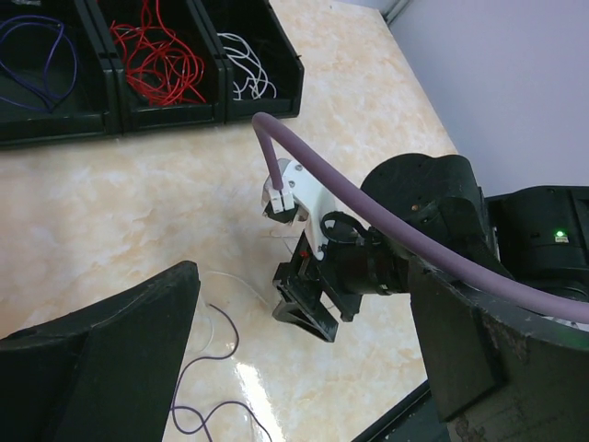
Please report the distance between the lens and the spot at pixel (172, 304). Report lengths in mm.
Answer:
119 millimeters.
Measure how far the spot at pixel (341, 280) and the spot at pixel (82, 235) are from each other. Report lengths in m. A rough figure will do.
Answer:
0.25 meters.
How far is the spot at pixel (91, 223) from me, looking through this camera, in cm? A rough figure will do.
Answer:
35 centimeters.
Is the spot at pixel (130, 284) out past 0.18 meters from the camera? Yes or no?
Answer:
Yes.
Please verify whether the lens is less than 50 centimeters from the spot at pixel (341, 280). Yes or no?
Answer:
Yes.
